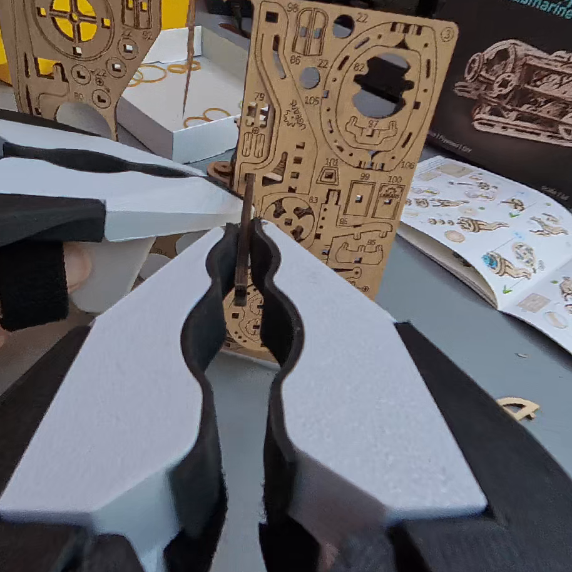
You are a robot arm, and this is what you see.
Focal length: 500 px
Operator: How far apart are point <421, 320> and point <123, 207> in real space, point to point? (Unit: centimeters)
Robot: 23 centimeters
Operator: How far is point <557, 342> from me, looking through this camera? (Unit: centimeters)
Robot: 35 centimeters
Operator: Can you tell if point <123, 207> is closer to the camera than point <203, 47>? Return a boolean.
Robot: true
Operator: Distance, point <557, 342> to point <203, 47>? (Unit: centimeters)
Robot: 47 centimeters
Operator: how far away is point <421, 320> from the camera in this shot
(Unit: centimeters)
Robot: 34 centimeters
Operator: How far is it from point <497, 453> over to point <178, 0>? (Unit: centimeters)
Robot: 65 centimeters
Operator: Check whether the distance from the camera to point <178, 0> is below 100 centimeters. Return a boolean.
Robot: true
